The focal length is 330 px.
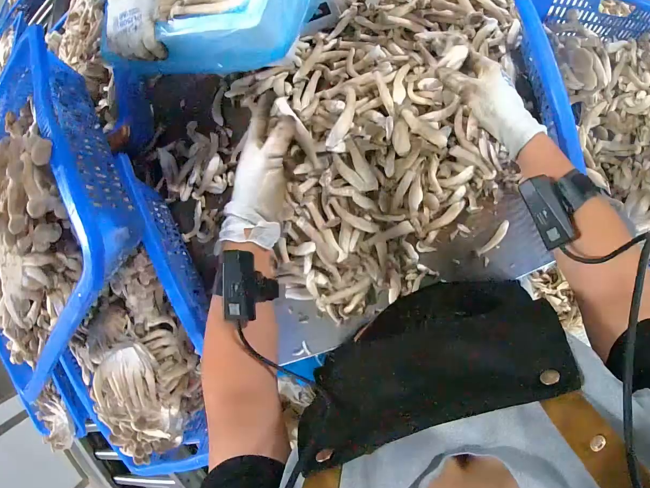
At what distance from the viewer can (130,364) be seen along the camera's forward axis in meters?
0.474

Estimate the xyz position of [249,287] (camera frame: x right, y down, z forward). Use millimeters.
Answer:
(-77, 44, 329)

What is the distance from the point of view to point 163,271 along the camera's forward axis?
467 mm

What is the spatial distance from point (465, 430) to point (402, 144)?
0.423 meters

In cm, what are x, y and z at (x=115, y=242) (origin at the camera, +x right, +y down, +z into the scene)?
(-29.2, -0.5, 39.1)

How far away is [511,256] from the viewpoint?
0.514m

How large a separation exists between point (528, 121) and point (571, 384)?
26.7cm

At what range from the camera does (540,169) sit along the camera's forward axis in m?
0.281

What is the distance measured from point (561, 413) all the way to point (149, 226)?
21.87 inches

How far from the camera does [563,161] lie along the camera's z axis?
269mm

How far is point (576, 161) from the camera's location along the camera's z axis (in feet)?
1.065

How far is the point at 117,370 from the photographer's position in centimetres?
45.5

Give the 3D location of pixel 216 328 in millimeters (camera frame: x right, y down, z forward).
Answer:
(-118, 87, 332)

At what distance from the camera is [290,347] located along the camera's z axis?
614mm

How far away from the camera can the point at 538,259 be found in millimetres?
498
